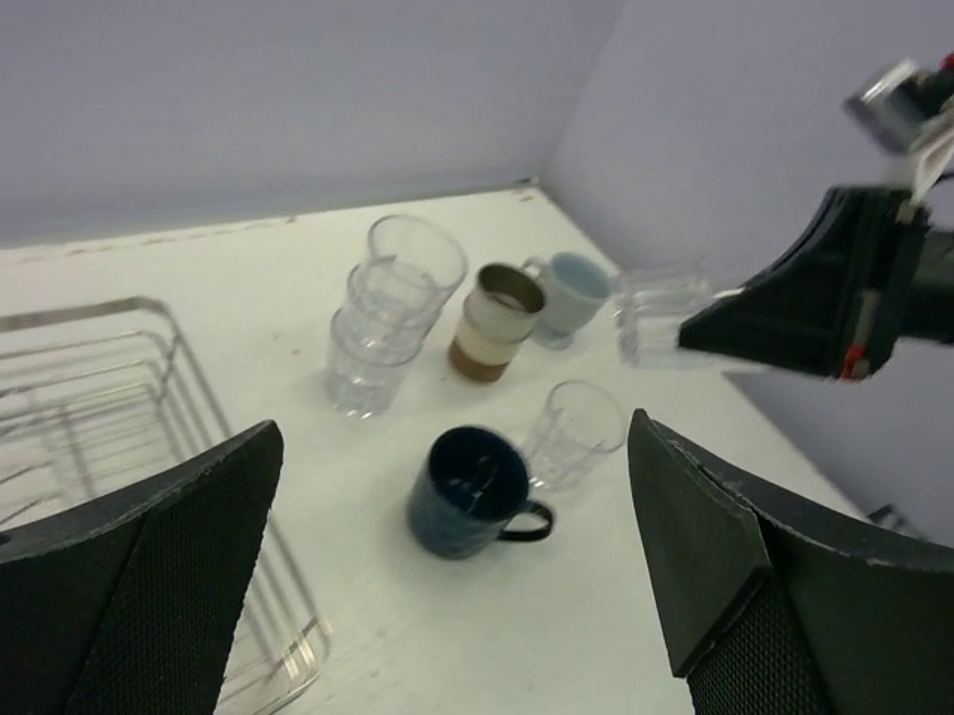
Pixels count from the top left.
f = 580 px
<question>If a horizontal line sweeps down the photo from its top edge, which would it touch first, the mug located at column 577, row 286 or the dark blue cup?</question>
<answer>the mug</answer>
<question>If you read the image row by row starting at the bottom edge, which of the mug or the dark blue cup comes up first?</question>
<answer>the dark blue cup</answer>
